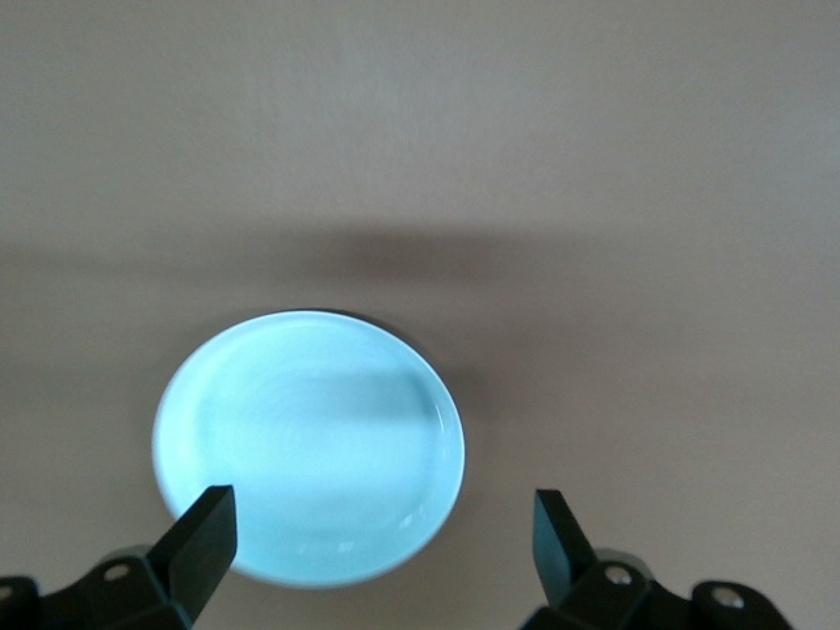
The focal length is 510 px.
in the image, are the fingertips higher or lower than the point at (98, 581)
higher
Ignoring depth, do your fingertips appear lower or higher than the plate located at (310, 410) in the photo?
lower
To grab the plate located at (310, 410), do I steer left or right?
left
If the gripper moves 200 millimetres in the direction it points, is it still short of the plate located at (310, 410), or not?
no
